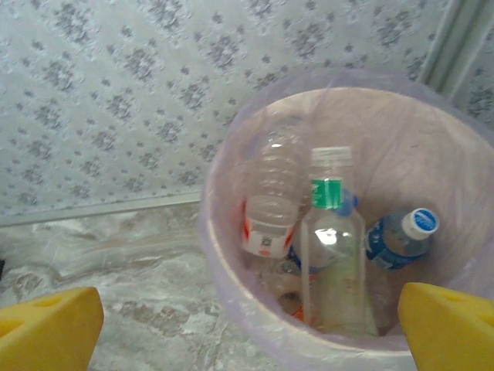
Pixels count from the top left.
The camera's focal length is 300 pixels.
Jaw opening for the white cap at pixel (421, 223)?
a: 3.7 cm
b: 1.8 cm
a: 3.7 cm
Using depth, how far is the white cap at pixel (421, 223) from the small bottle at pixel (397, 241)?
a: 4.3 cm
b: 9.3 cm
a: 4.3 cm
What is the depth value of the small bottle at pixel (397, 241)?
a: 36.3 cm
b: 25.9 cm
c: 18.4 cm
a: 36.3 cm
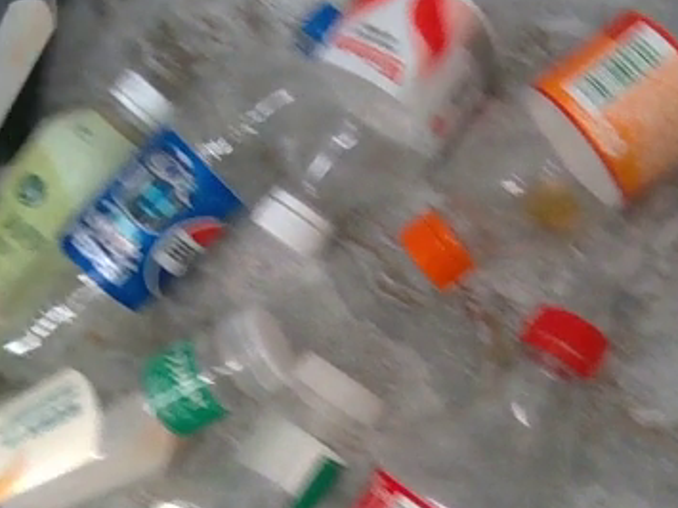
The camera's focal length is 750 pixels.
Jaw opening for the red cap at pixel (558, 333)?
1.7 cm
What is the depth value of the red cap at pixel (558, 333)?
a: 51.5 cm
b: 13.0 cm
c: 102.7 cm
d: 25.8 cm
d: 25.8 cm
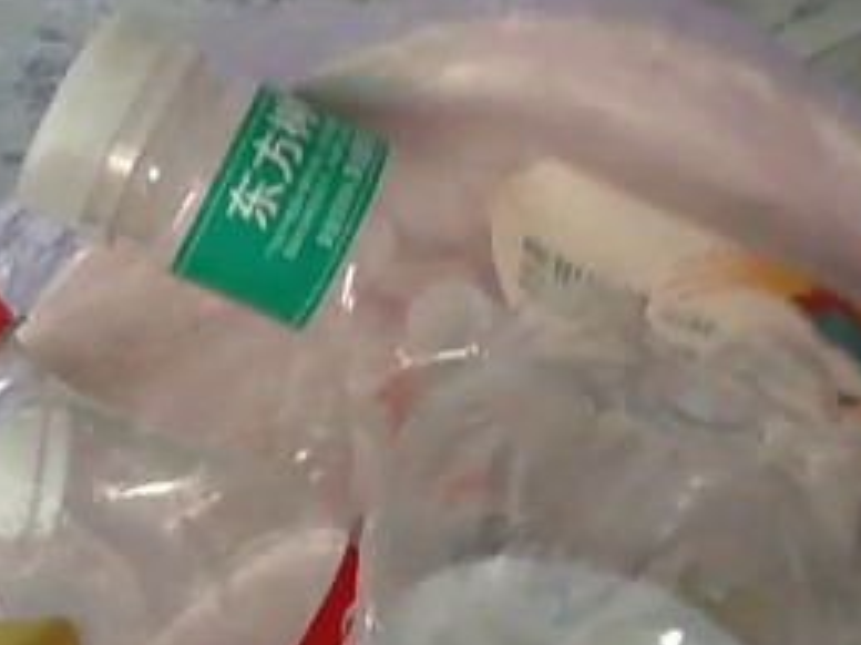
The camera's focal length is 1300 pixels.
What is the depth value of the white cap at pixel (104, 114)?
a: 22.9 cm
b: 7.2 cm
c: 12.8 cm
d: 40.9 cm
a: 22.9 cm
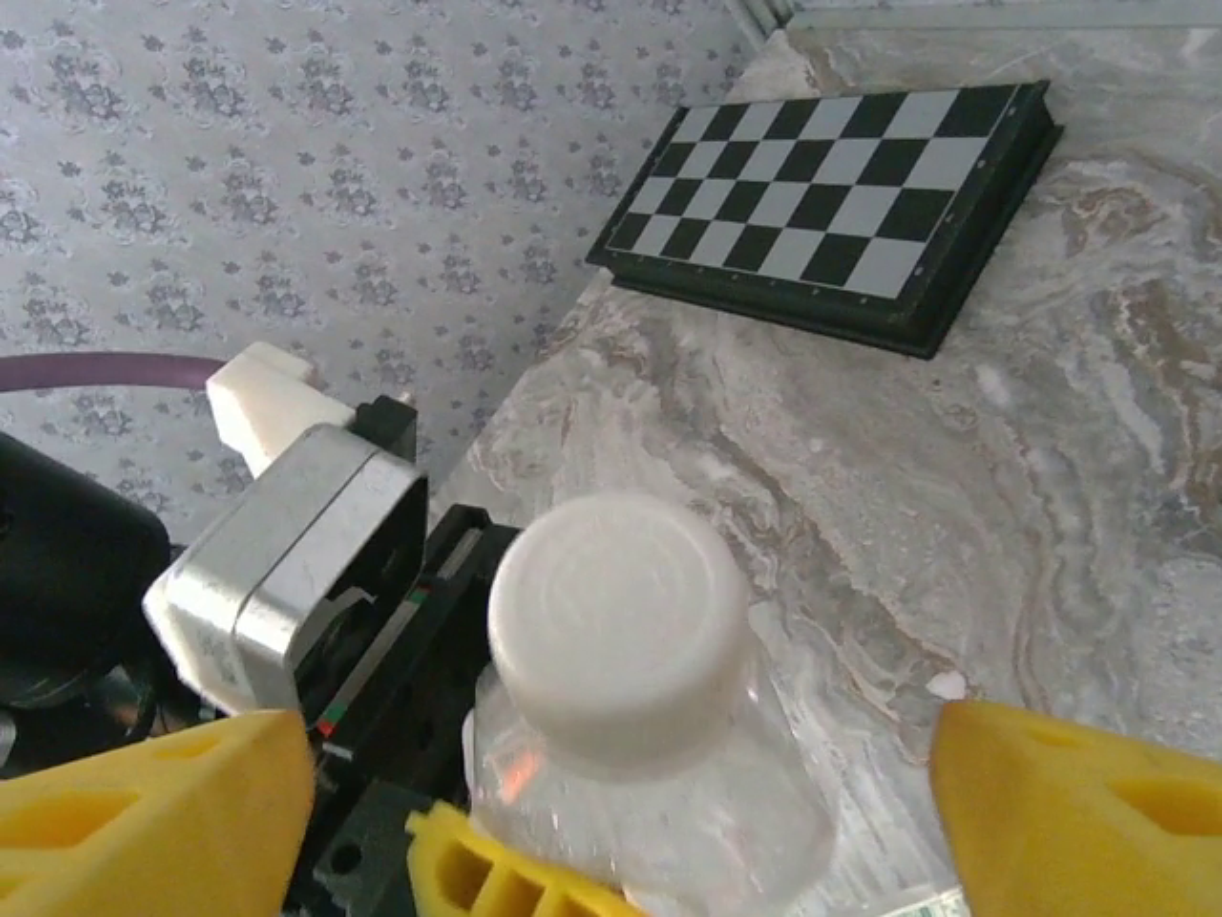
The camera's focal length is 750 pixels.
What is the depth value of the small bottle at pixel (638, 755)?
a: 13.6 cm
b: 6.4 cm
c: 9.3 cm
c: 9.3 cm
